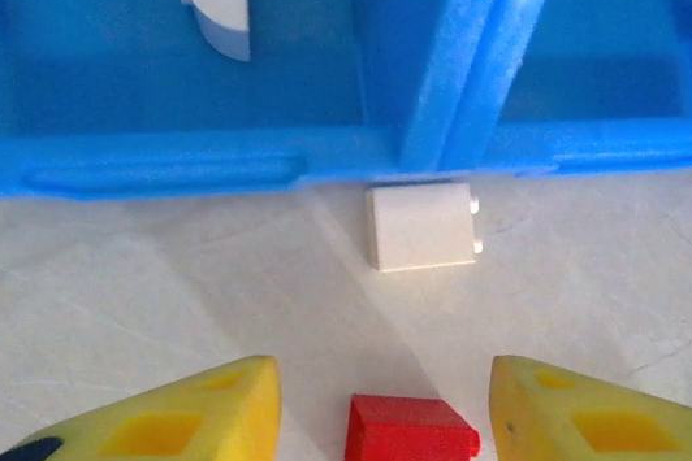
Based on the photo, which is closer to the gripper's fingertips: the white lego at [420, 222] or the blue tray at [411, 60]?
blue tray

How must the red lego at [411, 448] translate in the camera frame (left/right, up/down, forward/back) to arrive where the white lego at [420, 222] is? Answer in centimetres.
right by 0.5, then up by 7.4, then forward by 2.4

